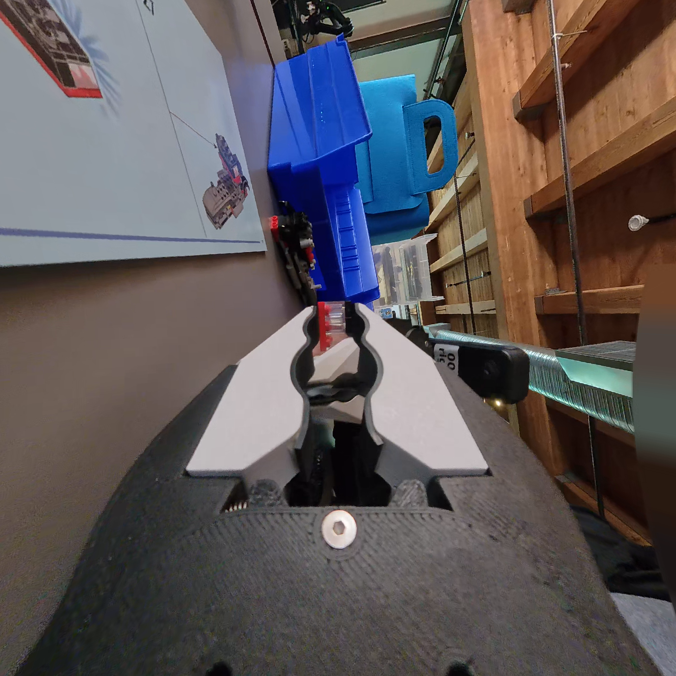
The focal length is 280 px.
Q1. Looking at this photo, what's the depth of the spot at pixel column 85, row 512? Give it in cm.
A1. 6.3

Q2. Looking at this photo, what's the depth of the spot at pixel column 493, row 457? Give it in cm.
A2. 6.6

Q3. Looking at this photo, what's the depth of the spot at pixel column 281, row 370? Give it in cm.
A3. 9.2

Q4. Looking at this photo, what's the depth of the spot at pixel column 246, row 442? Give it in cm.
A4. 7.0

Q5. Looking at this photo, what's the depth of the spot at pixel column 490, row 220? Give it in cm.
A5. 377.8

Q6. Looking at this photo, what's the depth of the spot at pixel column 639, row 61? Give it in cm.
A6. 232.1

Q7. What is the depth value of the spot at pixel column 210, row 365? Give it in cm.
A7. 12.3

